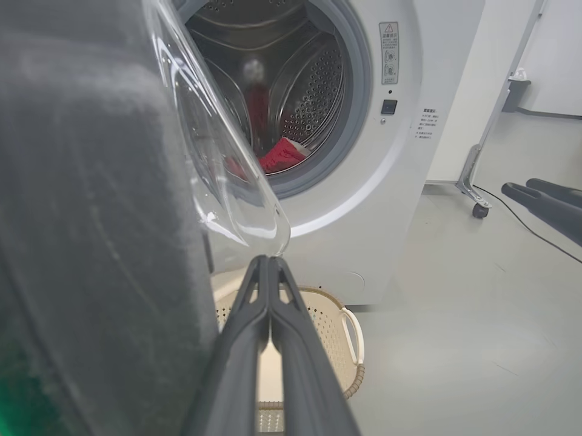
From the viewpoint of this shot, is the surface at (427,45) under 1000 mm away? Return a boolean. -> true
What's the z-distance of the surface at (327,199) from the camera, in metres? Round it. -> 0.55 m
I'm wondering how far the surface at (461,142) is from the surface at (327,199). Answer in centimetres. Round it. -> 86 cm
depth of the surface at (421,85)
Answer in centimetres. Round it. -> 45 cm
